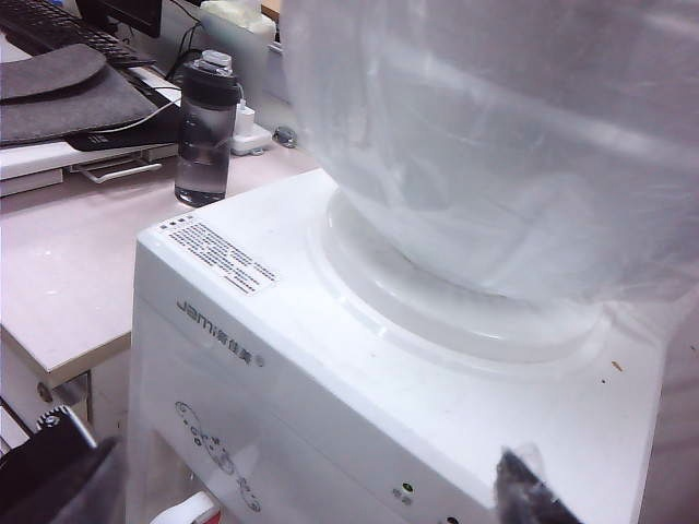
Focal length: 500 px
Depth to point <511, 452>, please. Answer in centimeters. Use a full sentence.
The distance between the lens and point <511, 452> is 22.9 cm.

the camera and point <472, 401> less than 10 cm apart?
nope

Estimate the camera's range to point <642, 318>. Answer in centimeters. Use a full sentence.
Along the camera's viewing axis, point <642, 318> is 34.0 cm out.

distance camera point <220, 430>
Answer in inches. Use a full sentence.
The camera sees point <220, 430> at a depth of 11.9 in.

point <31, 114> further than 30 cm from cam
yep

